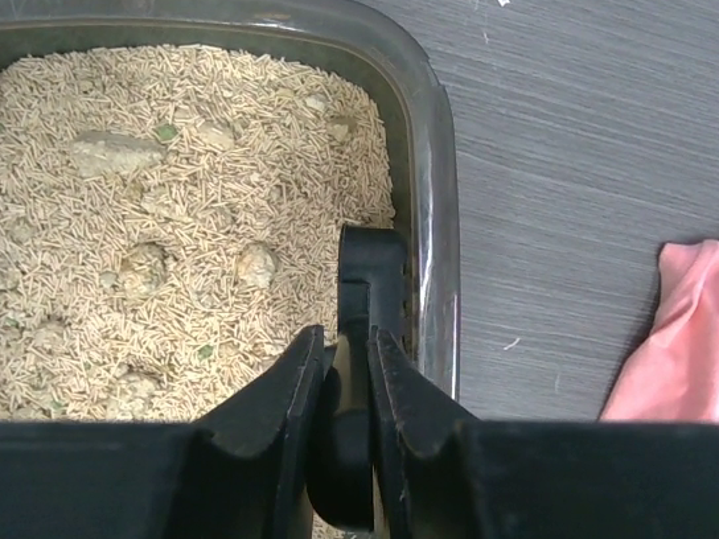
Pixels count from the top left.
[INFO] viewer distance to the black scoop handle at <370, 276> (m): 0.204
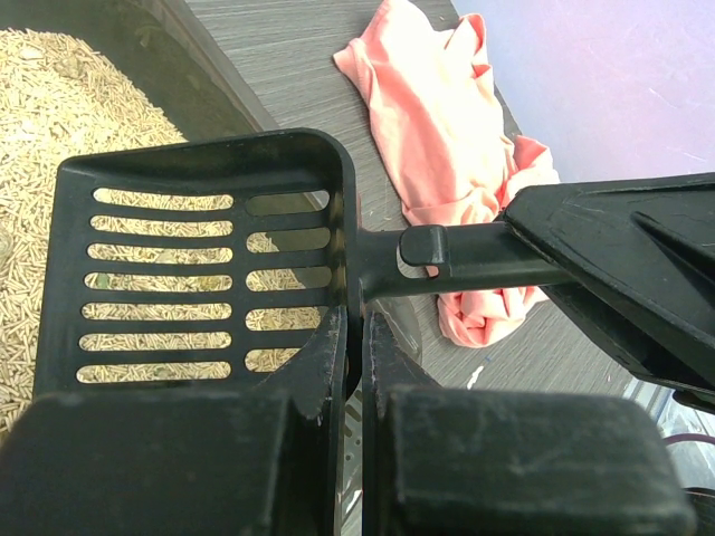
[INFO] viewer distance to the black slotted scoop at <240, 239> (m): 0.175
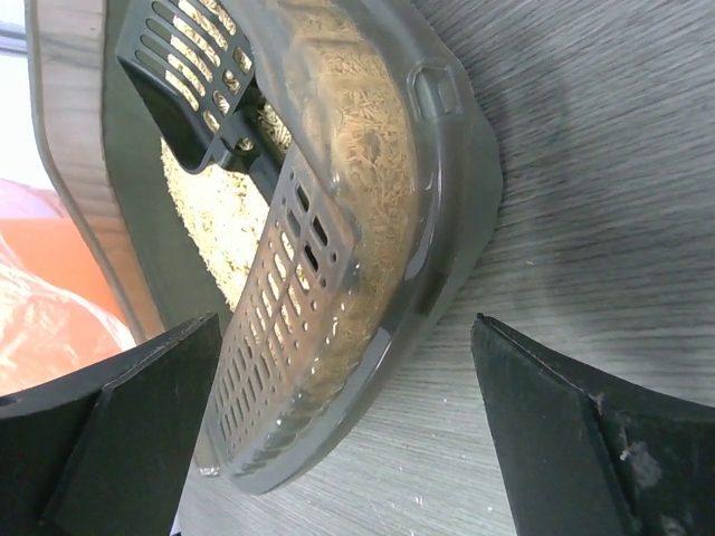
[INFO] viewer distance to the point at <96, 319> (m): 0.325
